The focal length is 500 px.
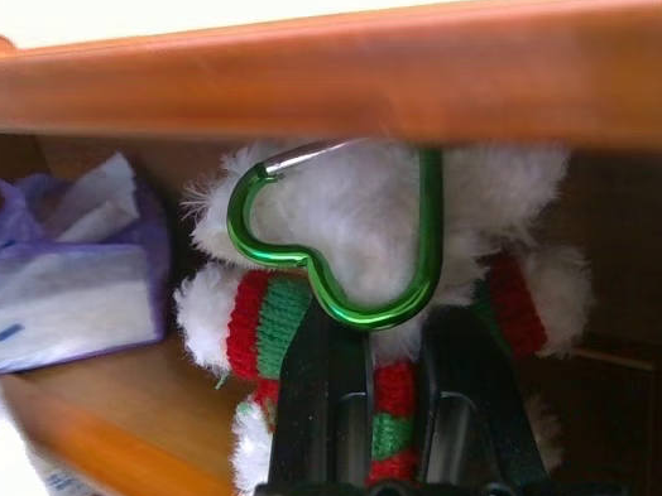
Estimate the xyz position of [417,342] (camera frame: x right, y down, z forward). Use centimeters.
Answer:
(1.4, 1.6, 8.2)

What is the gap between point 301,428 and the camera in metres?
0.07

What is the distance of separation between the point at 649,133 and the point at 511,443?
0.04 metres

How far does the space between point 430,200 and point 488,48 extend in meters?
0.02

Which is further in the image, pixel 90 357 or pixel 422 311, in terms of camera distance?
pixel 90 357

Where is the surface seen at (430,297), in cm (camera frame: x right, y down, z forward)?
(1.5, 0.8, 7.8)

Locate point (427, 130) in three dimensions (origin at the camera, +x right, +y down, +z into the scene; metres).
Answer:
(0.013, -0.015, 0.065)

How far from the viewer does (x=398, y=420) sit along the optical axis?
8.4 centimetres

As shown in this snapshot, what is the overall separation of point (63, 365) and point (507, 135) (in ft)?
1.01

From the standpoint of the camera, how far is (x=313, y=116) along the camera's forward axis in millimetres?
64

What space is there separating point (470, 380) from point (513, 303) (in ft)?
0.07

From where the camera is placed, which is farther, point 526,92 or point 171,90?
point 171,90

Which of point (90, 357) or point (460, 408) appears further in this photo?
point (90, 357)

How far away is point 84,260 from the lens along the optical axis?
0.976 feet

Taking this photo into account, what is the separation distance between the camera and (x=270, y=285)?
0.10 m

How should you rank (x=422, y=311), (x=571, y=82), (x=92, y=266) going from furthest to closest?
1. (x=92, y=266)
2. (x=422, y=311)
3. (x=571, y=82)

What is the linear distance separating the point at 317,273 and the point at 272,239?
1.3cm

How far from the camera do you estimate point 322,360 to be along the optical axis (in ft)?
0.24

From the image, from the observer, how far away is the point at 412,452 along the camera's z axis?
0.09 m

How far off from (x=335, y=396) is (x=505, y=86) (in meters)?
0.05

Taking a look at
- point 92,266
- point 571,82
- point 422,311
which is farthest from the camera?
point 92,266

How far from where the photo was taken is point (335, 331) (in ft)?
0.25

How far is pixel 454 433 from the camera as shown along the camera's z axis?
0.234 ft
